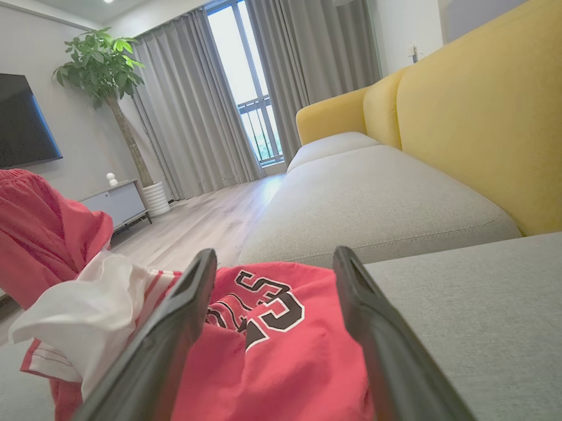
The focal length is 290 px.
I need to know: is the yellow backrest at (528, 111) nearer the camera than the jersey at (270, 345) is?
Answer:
no
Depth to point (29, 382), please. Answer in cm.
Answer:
roughly 31.3 cm
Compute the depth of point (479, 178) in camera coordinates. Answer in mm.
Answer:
roughly 666 mm
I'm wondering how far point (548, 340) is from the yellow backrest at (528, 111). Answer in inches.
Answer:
roughly 16.6 in
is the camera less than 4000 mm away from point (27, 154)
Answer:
yes
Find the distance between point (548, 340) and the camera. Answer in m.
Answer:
roughly 0.208 m
